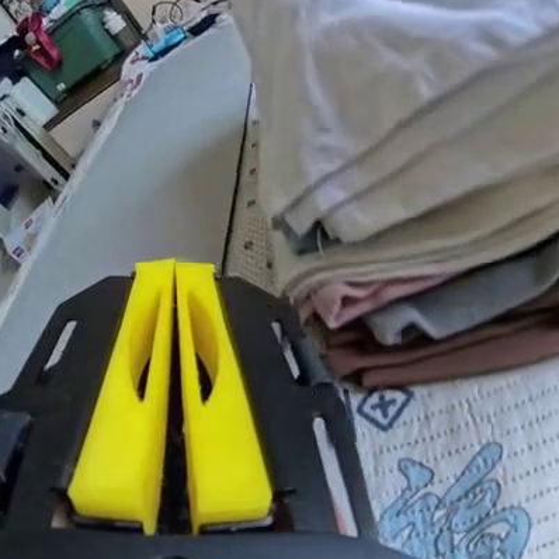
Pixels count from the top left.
Q1. What depth does the camera see the spot at (445, 510) at?
A1. Around 31.2 centimetres

Q2. which is nearer, the spot at (496, 226) or the spot at (319, 302)
A2. The spot at (496, 226)

Q3. camera to the spot at (20, 52) distance pls
A3. Around 239.4 centimetres

Q4. Estimate the distance from the camera to the spot at (497, 400).
A4. Around 35.0 centimetres

Q5. Estimate depth: the spot at (58, 134).
A5. Around 260.5 centimetres

